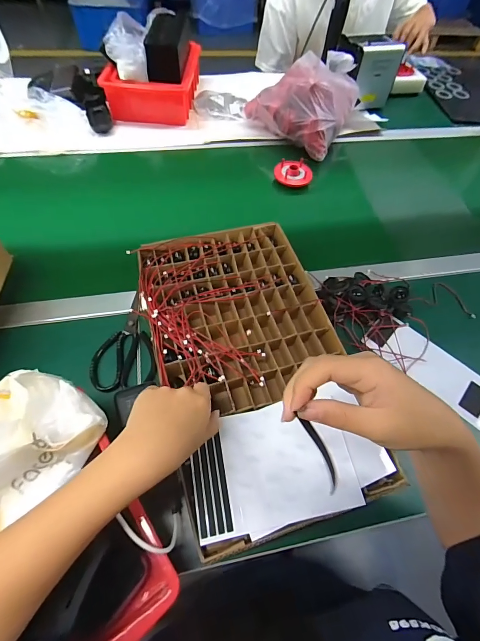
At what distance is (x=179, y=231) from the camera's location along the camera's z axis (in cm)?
101.0

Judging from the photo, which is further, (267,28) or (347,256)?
(267,28)

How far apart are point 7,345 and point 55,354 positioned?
7.0 centimetres

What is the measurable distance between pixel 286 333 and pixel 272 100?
569 mm

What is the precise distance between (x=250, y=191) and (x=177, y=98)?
28.9 cm

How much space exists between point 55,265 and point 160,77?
0.545 m

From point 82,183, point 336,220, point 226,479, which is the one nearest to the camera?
point 226,479

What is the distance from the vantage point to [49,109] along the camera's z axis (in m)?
0.780

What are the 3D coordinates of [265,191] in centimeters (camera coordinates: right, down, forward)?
(7.3, -36.7, 92.2)

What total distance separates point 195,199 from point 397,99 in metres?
0.698

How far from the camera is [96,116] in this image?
2.684 ft

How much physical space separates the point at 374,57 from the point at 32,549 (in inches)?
43.07

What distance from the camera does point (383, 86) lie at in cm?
85.0

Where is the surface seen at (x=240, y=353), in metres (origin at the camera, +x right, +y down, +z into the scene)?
(0.001, 0.044, 0.443)

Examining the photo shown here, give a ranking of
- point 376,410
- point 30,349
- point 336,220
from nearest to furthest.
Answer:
point 376,410 < point 30,349 < point 336,220

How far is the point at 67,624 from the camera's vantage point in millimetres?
271

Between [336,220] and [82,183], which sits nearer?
[336,220]

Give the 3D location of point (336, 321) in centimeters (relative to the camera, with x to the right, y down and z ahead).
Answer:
(15.3, 0.1, 51.1)

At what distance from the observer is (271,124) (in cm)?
77.6

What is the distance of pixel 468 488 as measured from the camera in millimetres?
262

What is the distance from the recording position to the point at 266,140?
0.798m

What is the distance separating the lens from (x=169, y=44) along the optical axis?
73.2 centimetres
